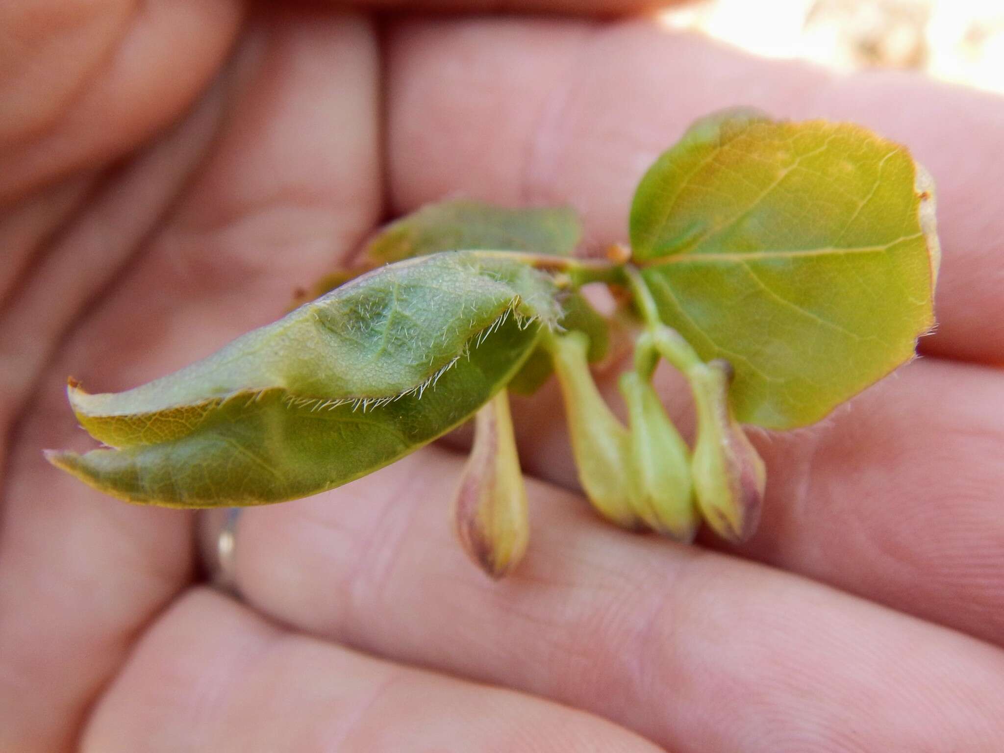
<question>what is distance between the tubular flower bud seen at (593, 433) and the plant sprig seen at (511, 315)
[cm] Use a full sentence.</question>
<answer>From the tubular flower bud seen at (593, 433) to the plant sprig seen at (511, 315) it is 1.3 centimeters.</answer>
<question>the tubular flower bud seen at (593, 433) how wide
[cm] Use a full sentence.</question>
<answer>Side to side, the width of the tubular flower bud seen at (593, 433) is about 0.4 centimeters.</answer>
<question>How long would the plant sprig be if I held it up to a ruler? [cm] Use a full sentence.</question>
<answer>Tip to tip, the plant sprig measures about 6.4 centimeters.</answer>
<question>The tubular flower bud seen at (593, 433): how long? [cm] Use a full sentence.</question>
<answer>At full length, the tubular flower bud seen at (593, 433) measures close to 1.6 centimeters.</answer>
